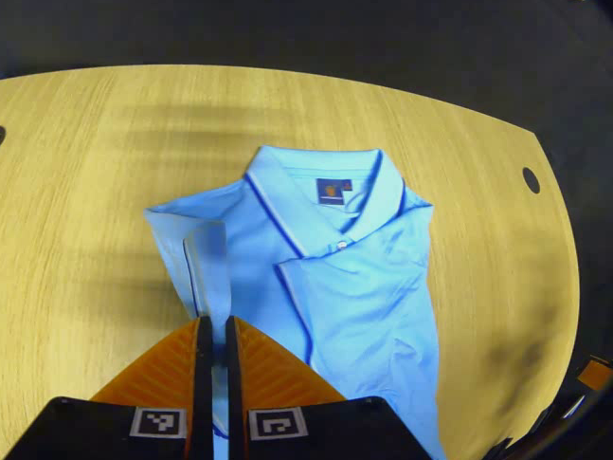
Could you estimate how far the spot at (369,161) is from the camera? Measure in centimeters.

33.2 centimeters

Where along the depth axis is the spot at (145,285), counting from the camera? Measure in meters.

0.234 meters

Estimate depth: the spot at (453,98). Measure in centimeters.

41.4 centimeters

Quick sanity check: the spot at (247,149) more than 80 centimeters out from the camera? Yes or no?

No

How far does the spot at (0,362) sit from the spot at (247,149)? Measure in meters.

0.378 meters

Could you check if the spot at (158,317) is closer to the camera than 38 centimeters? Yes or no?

Yes

